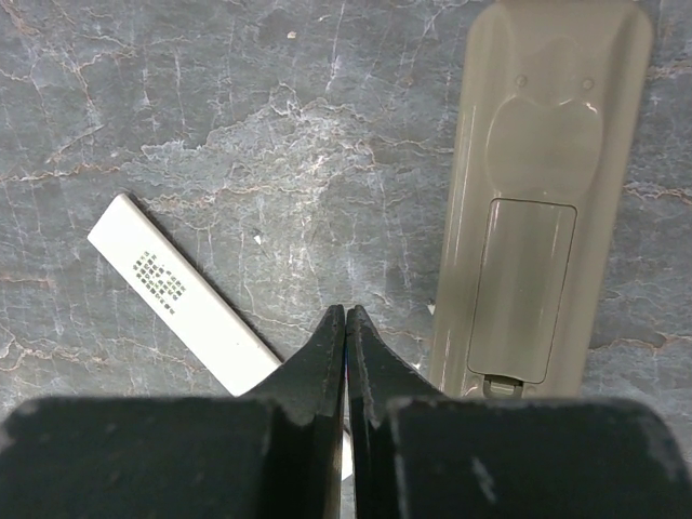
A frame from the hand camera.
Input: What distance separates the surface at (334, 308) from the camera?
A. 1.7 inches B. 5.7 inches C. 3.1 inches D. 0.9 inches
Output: B. 5.7 inches
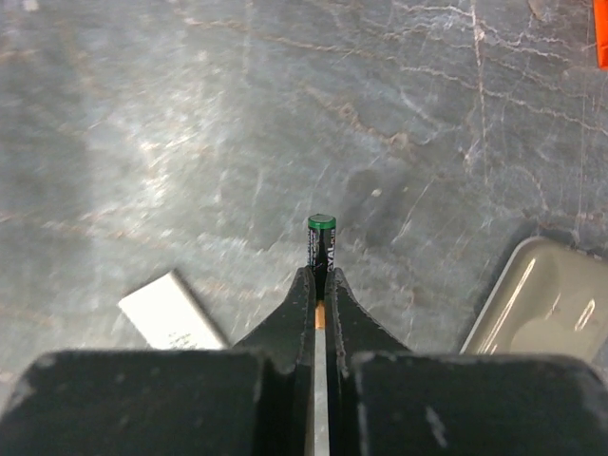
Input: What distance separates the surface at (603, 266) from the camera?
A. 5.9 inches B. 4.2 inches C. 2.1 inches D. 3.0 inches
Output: A. 5.9 inches
